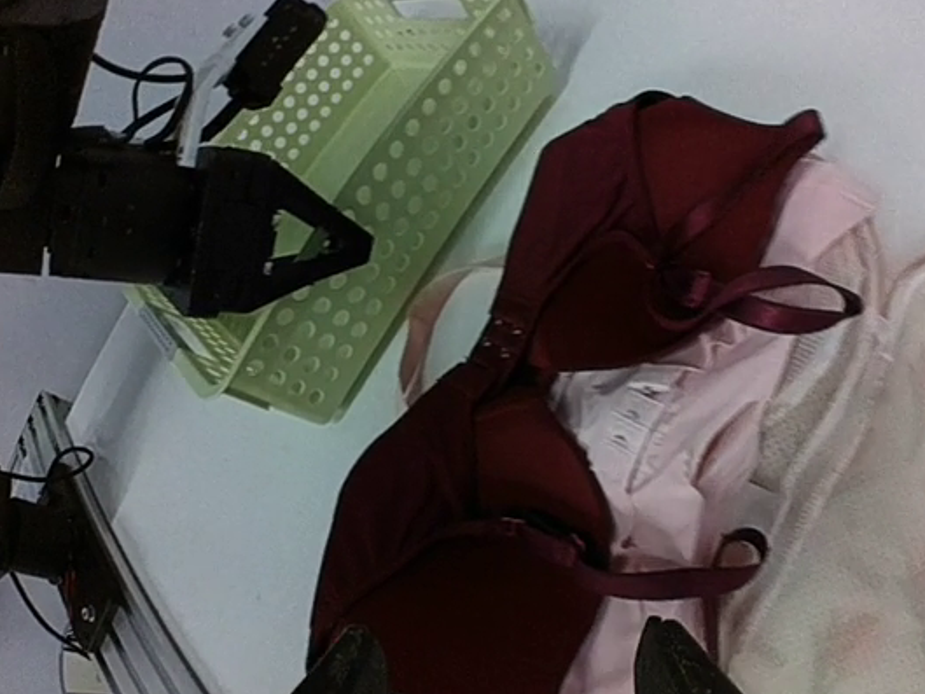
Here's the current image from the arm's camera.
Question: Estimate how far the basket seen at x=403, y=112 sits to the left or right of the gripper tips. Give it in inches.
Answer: Looks like 2.1 in left.

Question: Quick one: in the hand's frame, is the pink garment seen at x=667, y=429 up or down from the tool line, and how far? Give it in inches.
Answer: You'd move 1.3 in down.

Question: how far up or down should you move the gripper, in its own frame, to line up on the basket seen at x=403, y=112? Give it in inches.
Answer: Shift 2.8 in up.

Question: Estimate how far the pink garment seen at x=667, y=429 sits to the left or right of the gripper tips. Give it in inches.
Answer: Looks like 2.3 in right.

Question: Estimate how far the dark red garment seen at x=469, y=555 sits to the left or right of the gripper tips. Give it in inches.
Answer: Looks like 0.6 in left.

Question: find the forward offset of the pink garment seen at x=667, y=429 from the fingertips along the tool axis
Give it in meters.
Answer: Something like 0.118 m.

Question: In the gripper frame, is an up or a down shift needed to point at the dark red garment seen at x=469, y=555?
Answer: Move the gripper down.

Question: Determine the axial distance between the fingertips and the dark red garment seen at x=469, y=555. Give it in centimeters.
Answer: 10.9 cm from the fingertips.

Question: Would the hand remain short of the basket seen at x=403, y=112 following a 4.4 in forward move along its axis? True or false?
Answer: True.

